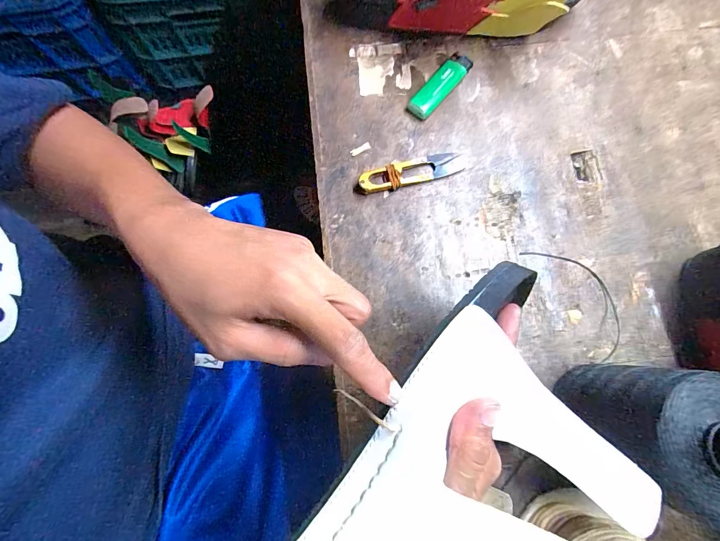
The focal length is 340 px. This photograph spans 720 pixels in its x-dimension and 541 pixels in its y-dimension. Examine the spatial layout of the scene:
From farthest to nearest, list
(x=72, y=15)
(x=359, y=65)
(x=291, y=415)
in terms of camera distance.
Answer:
(x=72, y=15), (x=291, y=415), (x=359, y=65)

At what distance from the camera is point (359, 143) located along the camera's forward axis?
12.81 inches

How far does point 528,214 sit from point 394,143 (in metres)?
0.14

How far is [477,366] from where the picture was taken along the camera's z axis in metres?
0.18

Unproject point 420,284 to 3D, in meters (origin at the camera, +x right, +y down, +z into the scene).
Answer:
(0.053, 0.012, 0.299)

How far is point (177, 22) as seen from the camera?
2.159 feet

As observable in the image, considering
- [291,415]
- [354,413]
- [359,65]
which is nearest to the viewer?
[354,413]

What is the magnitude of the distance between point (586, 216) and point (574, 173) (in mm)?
45

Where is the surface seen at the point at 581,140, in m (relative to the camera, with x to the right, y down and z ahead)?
(0.216, -0.127, 0.328)

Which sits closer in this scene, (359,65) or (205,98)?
(359,65)

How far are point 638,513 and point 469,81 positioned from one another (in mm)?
358

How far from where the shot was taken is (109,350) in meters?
0.34

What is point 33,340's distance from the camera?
30.2 centimetres

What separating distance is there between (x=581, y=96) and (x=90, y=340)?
536 millimetres

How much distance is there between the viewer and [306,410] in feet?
1.30

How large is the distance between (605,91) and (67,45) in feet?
2.94

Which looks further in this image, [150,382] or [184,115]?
[184,115]

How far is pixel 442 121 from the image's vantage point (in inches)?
13.10

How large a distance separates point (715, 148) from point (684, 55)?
10.6 centimetres

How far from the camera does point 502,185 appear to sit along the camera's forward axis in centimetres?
31.9

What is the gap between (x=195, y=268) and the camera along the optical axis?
0.607 ft

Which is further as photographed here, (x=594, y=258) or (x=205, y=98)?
(x=205, y=98)

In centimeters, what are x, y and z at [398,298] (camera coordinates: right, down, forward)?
(3.4, 2.4, 29.7)
